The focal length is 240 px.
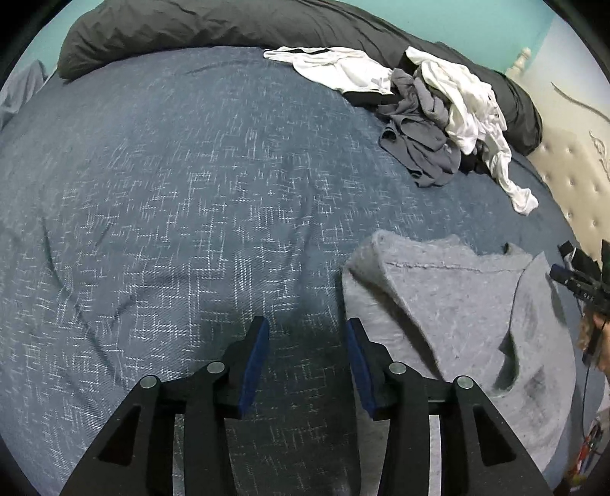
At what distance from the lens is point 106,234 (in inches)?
4.88

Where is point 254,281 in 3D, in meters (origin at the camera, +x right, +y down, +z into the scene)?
(-0.032, 0.014, 0.141)

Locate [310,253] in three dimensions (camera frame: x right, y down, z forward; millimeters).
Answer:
(3, -4, 161)

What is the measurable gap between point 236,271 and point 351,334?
79 millimetres

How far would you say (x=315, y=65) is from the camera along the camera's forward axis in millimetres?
358

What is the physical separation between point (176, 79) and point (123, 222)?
294mm

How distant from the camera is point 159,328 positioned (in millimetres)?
110

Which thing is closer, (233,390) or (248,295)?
(233,390)

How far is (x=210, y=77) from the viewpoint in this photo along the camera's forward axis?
266 millimetres

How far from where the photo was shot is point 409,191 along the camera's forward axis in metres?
0.237

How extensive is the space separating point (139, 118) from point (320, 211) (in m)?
0.246

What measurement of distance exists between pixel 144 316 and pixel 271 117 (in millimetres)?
238

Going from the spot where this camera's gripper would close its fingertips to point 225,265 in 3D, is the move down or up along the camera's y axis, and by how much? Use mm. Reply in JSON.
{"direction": "up", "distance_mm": 30}

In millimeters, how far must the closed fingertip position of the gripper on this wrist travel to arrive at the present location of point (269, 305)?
23

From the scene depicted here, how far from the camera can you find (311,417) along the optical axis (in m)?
0.110

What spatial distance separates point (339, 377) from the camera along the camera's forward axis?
126 millimetres

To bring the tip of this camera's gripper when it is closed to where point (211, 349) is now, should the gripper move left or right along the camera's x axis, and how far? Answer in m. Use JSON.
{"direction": "left", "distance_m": 0.052}

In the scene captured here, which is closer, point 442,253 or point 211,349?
point 211,349

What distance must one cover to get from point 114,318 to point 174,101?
271 mm

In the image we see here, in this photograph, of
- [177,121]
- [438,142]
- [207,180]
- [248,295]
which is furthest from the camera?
[438,142]

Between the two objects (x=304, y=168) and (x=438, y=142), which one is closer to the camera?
(x=304, y=168)

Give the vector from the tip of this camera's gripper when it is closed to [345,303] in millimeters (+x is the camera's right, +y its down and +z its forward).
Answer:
(25, -6, 15)

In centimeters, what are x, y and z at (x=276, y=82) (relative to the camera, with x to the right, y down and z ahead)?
(-4.6, -27.9, 29.4)

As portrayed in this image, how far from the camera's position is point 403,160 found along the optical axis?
0.263 meters

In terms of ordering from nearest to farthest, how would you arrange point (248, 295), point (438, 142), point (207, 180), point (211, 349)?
point (211, 349), point (248, 295), point (207, 180), point (438, 142)

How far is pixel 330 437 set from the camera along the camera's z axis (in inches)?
4.18

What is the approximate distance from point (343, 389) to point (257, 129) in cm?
24.4
